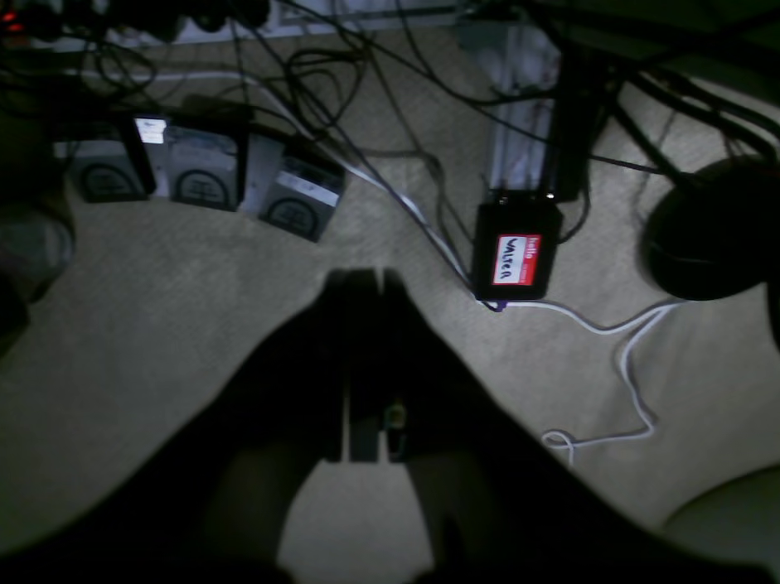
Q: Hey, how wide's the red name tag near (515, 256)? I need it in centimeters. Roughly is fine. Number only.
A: 5
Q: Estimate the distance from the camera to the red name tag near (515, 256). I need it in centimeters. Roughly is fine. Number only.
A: 57
